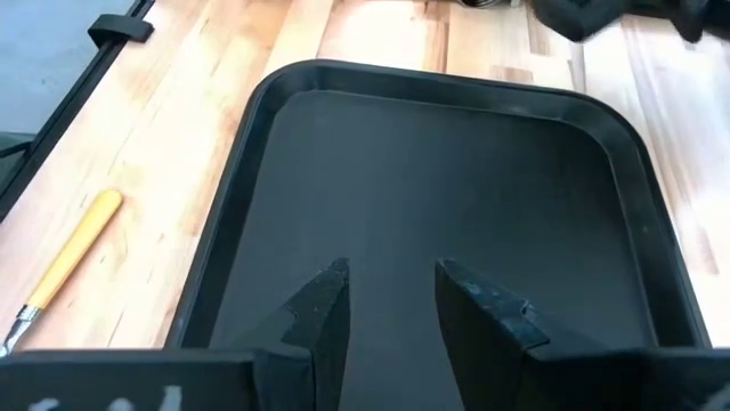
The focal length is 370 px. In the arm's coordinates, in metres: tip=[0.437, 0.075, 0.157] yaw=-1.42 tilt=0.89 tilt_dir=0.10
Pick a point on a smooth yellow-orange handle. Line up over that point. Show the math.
Smooth yellow-orange handle: at (107, 201)
Going straight down, the gripper lands at: (364, 357)
Error right in the picture ≈ -0.204 m
Error up in the picture ≈ 0.112 m
Picture right, in the arm's axes = (cos(yaw), sin(yaw)) = (cos(-1.42), sin(-1.42)) = (0.150, -0.989)
Picture up, in the arm's axes = (-sin(yaw), cos(yaw)) = (0.989, 0.150)
Move = error right · picture right + error up · picture up = -0.204 · (0.150, -0.989) + 0.112 · (0.989, 0.150) = (0.080, 0.219) m
Target = tip + move = (0.437, 0.075) + (0.080, 0.219) = (0.517, 0.294) m
Length of the move = √(0.080² + 0.219²) = 0.233 m
Lined up to begin with (within 0.02 m)? 0.233 ≥ 0.02, so no
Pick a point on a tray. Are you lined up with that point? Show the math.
Tray: at (399, 169)
Going straight down, the gripper lands at: (364, 357)
Error right in the picture ≈ 0.030 m
Error up in the picture ≈ 0.153 m
Picture right, in the arm's axes = (cos(yaw), sin(yaw)) = (cos(-1.42), sin(-1.42)) = (0.150, -0.989)
Picture up, in the arm's axes = (-sin(yaw), cos(yaw)) = (0.989, 0.150)
Move = error right · picture right + error up · picture up = 0.030 · (0.150, -0.989) + 0.153 · (0.989, 0.150) = (0.156, -0.007) m
Target = tip + move = (0.437, 0.075) + (0.156, -0.007) = (0.593, 0.068) m
Length of the move = √(0.156² + (-0.007)²) = 0.156 m
Lined up (within 0.02 m)? 0.156 ≥ 0.02, so no
